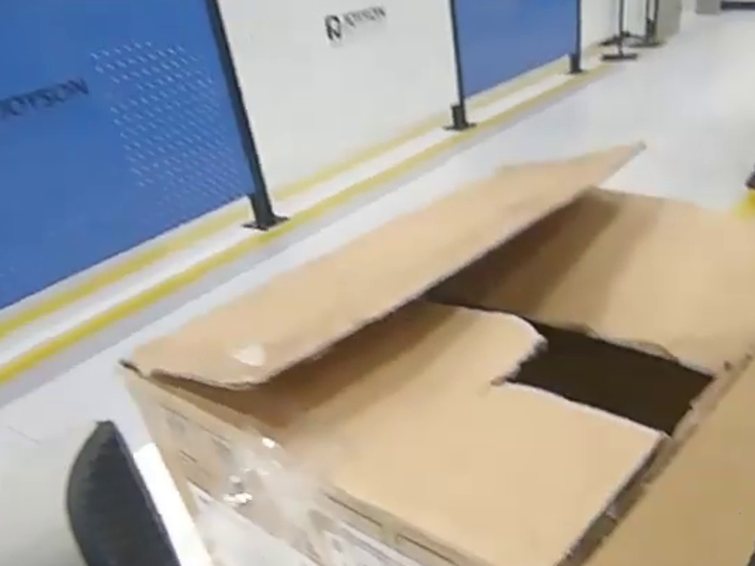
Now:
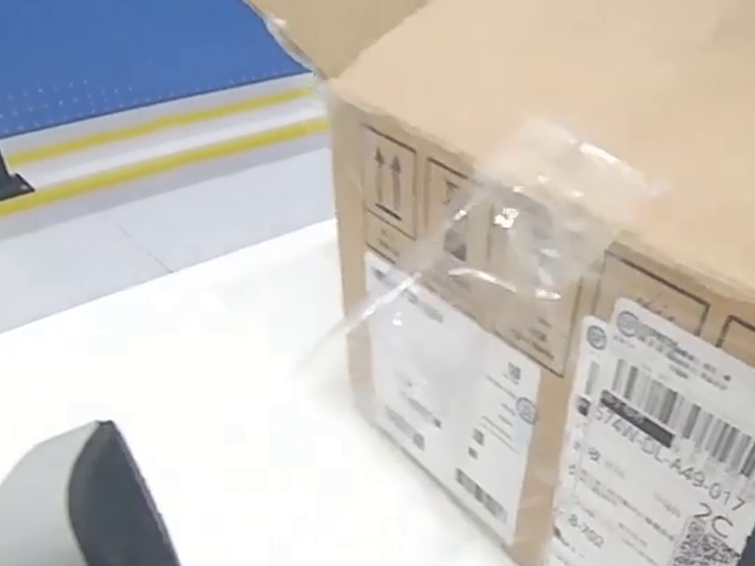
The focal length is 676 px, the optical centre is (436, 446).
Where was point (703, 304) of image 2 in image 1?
[379, 525]
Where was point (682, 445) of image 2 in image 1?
out of view
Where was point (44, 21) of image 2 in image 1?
out of view
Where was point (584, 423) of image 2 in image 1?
out of view
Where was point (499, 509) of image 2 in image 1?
out of view
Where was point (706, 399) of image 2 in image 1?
out of view
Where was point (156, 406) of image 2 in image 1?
out of view
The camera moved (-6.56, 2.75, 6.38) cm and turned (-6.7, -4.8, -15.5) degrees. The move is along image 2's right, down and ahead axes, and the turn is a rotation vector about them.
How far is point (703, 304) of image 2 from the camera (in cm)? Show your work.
Match in image 1: (379, 525)
Lens distortion: small
Corrected for the turn = (379, 525) rotated by (6.7, 4.8, 15.5) degrees = (427, 436)
Shift in x = 427 - 703 = -276 px
Pixels from centre = 427 - 436 = -9 px
Depth = (focal length * move right - pixels from centre * move ahead) / shift = (676 * (-6.56) - (-9) * 6.38) / (-276) = (-4434.56 - (-57.42)) / (-276) = -4377.14 / (-276) = 15.9 cm
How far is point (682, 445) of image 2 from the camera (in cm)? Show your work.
Match in image 1: out of view, so can't triangulate
Depth by eye ~ 18.4 cm
